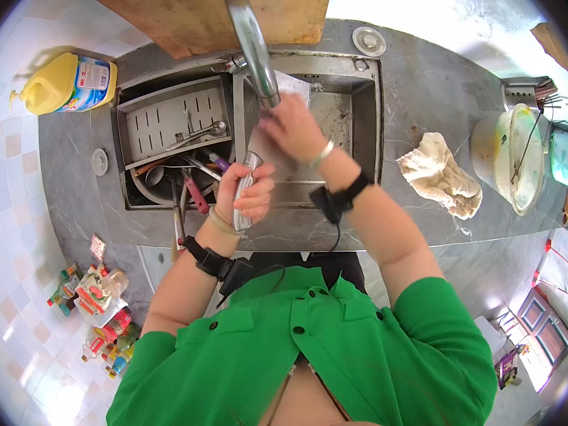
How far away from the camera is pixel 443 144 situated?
0.425m

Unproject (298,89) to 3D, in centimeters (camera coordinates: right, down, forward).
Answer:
(3.0, -24.6, 38.4)

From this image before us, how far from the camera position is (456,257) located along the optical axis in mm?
1628

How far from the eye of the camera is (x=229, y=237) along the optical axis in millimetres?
334

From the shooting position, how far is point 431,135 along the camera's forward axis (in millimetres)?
423

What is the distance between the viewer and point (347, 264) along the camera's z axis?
0.612m

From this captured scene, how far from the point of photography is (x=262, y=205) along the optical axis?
30.9cm

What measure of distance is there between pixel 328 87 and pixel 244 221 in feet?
1.900

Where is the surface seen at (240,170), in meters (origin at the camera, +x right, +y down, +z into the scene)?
(-0.061, -0.060, 0.301)

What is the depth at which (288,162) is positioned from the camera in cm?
36.4

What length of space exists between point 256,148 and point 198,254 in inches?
7.53

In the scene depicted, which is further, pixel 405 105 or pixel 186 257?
pixel 405 105

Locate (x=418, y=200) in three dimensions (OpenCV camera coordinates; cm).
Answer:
(36.4, -3.4, 51.1)

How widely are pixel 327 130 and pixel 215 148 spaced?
1.381 ft

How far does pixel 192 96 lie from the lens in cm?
54.3

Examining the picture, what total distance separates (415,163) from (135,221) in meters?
0.784

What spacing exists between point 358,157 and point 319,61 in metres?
0.346

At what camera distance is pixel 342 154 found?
316 millimetres

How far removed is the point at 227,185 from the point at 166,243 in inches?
15.85
